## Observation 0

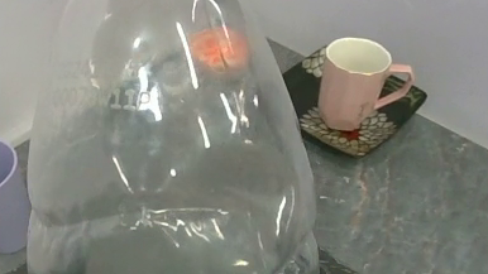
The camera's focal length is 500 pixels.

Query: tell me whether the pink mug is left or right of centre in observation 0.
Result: right
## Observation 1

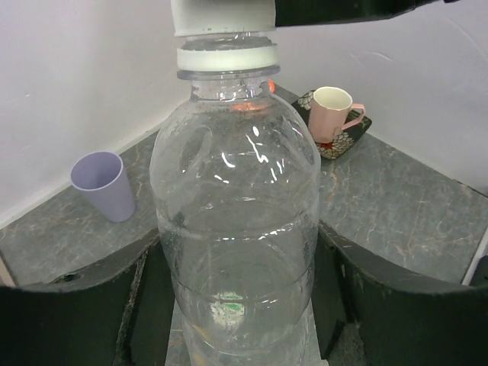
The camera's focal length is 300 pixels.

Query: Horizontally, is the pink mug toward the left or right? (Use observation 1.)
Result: right
